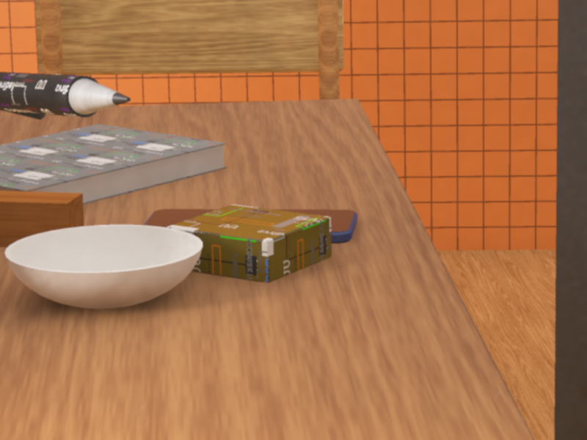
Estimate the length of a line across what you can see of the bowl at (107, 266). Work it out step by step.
Physical span: about 11.3 cm
Endpoints: (12, 270), (195, 263)
Span in pixels = sqrt((195 - 12)^2 + (270 - 263)^2) = 183 px
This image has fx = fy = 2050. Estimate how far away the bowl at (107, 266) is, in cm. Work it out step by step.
Distance from the camera = focal length * physical span / span in pixels = 2050 * 11.3 / 183 = 126.6 cm
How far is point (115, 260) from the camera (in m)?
1.350
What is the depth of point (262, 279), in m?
1.334
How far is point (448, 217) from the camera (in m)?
4.056
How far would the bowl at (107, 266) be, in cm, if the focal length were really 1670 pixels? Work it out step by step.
Distance from the camera = focal length * physical span / span in pixels = 1670 * 11.3 / 183 = 103.1 cm
